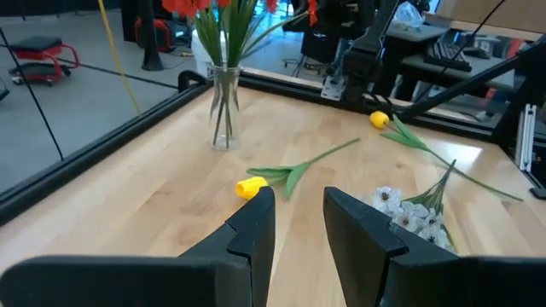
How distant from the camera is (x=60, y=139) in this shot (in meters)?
2.10

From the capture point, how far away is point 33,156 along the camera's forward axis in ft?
6.07

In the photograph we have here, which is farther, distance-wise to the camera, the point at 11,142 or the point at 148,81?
the point at 148,81

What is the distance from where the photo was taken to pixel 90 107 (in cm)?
257.9

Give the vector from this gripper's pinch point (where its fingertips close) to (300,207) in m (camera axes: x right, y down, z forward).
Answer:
(0.025, 0.053, 0.278)

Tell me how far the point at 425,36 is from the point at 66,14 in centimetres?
650.0

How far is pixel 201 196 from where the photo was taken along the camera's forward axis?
38.0cm

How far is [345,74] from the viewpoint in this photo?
69.4 cm

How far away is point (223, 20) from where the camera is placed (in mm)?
388

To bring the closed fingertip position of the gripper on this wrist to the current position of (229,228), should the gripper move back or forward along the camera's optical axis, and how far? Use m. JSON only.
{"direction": "back", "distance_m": 0.036}

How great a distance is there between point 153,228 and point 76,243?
0.08 meters

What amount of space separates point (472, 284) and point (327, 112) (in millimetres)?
687

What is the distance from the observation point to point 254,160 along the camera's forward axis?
0.48m

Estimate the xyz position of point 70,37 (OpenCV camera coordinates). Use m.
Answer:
(-3.233, -1.884, 4.308)

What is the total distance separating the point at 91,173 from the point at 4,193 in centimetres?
9.0

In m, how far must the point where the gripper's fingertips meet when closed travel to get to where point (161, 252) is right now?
0.25

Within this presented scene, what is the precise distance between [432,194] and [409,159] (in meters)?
0.12

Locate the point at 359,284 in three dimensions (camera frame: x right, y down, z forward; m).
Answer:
(0.024, 0.036, 0.077)

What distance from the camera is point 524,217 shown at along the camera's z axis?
0.45 meters

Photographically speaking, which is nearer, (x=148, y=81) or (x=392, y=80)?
(x=392, y=80)

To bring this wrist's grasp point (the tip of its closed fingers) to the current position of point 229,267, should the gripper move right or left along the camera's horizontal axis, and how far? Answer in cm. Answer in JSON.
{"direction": "left", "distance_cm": 1.8}

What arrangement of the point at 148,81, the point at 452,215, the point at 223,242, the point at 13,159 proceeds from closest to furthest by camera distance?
the point at 223,242
the point at 452,215
the point at 13,159
the point at 148,81

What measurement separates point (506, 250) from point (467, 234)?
0.164 ft

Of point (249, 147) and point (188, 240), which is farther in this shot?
point (249, 147)

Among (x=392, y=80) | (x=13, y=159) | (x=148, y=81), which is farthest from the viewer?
(x=148, y=81)

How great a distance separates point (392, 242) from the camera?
6.3 cm

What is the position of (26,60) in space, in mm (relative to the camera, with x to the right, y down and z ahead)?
(-2633, -1009, 2888)
